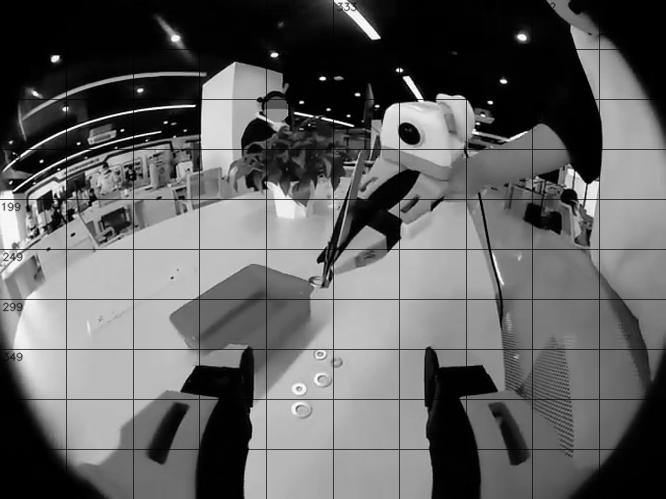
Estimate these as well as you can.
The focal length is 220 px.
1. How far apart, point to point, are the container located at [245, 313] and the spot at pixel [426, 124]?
0.321m.
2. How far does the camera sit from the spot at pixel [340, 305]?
0.325m.
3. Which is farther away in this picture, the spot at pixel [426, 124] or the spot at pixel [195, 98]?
The spot at pixel [195, 98].
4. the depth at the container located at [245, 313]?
0.294m.
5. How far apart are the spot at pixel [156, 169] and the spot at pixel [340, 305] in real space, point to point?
3.353m.
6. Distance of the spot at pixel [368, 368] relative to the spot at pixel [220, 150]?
3.435m.
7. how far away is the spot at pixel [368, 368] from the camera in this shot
0.219m.
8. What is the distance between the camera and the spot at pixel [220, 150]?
2.679m.
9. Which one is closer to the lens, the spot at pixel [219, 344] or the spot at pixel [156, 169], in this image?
The spot at pixel [219, 344].
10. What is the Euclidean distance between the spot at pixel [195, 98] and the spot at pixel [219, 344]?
5.205m.
